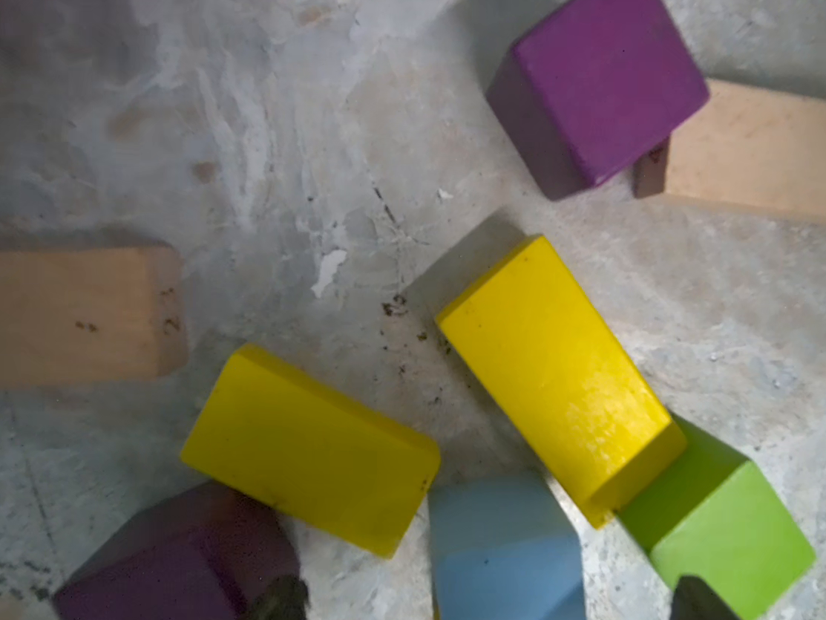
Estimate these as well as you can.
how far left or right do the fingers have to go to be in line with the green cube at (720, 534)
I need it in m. 0.049 m right
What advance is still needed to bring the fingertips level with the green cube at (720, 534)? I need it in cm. roughly 1.2 cm
